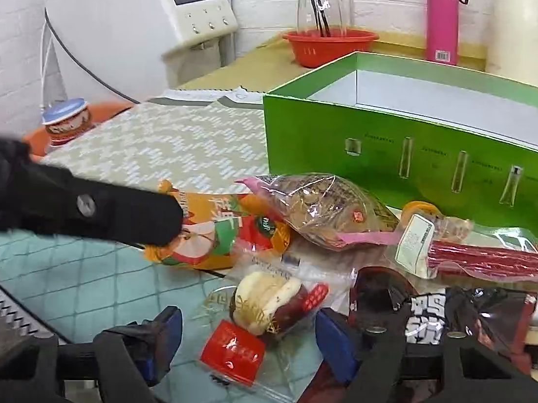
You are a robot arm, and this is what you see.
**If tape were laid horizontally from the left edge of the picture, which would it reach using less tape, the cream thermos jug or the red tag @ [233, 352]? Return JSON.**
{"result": "the red tag"}

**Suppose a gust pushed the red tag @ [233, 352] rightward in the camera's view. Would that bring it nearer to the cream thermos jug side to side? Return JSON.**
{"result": "yes"}

